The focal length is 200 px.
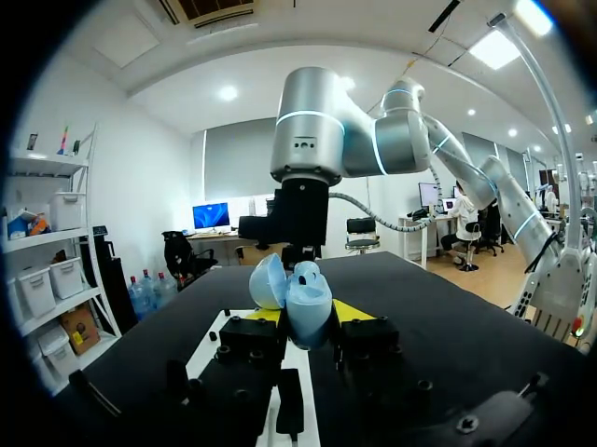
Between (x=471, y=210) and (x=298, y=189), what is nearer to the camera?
(x=298, y=189)

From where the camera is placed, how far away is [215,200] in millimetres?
2788

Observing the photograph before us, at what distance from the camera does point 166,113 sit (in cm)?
181.8

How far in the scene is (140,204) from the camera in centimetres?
168.1

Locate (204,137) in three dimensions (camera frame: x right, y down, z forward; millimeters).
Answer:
(-1738, -1521, 2736)

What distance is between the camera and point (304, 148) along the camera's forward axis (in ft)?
0.69

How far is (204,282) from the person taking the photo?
1.689 feet

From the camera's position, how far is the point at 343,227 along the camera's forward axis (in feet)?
9.39

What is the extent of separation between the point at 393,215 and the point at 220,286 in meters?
2.71

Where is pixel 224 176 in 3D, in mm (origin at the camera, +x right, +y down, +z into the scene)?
(-1292, -789, 2779)

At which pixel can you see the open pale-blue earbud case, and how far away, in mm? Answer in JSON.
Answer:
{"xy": [307, 305], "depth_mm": 91}

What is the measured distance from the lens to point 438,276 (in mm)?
399

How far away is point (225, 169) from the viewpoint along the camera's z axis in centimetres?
277.6

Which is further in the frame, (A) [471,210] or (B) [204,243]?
(B) [204,243]

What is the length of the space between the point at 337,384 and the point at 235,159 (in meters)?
3.11

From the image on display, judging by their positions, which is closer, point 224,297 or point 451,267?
point 224,297

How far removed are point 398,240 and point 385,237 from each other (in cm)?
21.3

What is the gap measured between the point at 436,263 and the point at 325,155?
2871 millimetres
